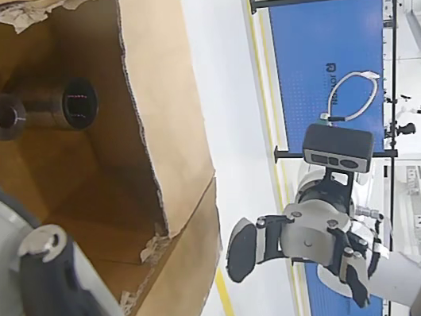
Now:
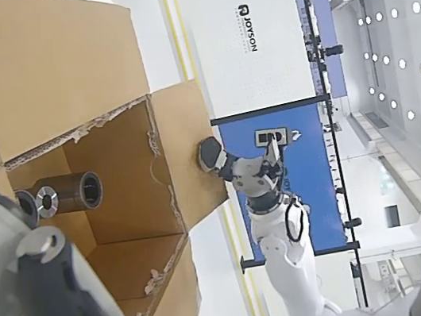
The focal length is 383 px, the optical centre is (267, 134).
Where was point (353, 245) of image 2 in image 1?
[391, 153]
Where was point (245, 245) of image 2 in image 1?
[280, 134]
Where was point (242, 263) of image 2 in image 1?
[276, 152]
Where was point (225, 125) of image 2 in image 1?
[275, 8]
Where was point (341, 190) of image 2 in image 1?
[390, 99]
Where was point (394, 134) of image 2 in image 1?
out of view
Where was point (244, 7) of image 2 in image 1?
out of view
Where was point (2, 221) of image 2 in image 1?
on the gripper
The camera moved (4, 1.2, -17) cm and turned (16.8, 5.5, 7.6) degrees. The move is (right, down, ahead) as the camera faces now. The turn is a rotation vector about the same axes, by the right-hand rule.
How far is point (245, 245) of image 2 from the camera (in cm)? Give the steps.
Match in image 1: (280, 134)
Lens distortion: small
Corrected for the turn = (280, 134) rotated by (-16.8, -5.5, -7.6) degrees = (250, 250)
Parallax in x = 250 - 245 = 5 px, too small to triangulate
Depth: about 369.8 cm
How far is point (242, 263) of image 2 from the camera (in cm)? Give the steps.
Match in image 1: (276, 152)
Lens distortion: small
Corrected for the turn = (276, 152) rotated by (-16.8, -5.5, -7.6) degrees = (249, 271)
Parallax in y = 271 - 263 = 8 px, too small to triangulate
Depth: about 369.7 cm
